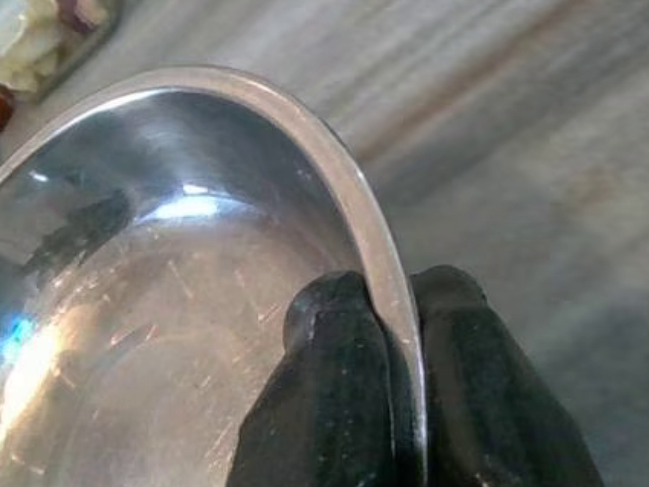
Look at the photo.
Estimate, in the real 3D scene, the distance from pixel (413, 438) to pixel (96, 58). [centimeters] 35.1
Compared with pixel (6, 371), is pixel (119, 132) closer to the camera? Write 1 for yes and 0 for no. 1
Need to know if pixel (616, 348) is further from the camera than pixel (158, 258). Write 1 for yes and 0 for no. 0
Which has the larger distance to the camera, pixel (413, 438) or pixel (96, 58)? pixel (96, 58)
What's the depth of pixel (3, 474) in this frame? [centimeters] 17.0
